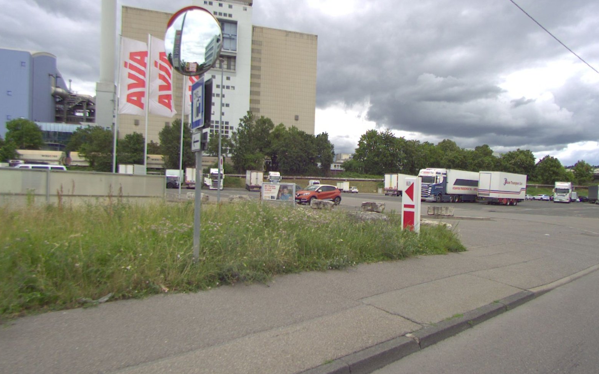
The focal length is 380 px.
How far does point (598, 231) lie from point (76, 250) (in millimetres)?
18958

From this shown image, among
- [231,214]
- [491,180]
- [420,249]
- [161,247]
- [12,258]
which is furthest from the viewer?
[491,180]

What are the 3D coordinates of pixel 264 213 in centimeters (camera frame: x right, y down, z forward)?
(-71, 53, 787)

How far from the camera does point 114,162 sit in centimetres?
2485

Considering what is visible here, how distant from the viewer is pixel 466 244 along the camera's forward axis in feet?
29.7

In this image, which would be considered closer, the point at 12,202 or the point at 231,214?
the point at 12,202

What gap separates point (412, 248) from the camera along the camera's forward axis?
7.04 meters

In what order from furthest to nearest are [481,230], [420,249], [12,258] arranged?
[481,230]
[420,249]
[12,258]

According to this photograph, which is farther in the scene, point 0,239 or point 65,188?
point 65,188

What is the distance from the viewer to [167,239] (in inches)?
214

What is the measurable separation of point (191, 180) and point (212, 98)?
68762 mm

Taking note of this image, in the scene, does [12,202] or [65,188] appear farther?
[65,188]

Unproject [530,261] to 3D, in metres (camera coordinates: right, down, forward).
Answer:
(4.76, 1.49, 7.74)

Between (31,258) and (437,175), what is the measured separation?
143 ft

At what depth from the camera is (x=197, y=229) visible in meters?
5.97

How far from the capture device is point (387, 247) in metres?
6.90

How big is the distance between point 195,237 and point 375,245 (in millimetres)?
3235

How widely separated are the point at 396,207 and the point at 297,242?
4542mm

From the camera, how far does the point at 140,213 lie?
724 centimetres

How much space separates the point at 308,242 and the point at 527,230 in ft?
37.1

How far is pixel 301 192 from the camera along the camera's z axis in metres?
28.7

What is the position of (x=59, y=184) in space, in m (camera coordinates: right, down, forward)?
(-5.21, -0.05, 8.27)

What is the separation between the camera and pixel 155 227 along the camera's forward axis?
6.39m
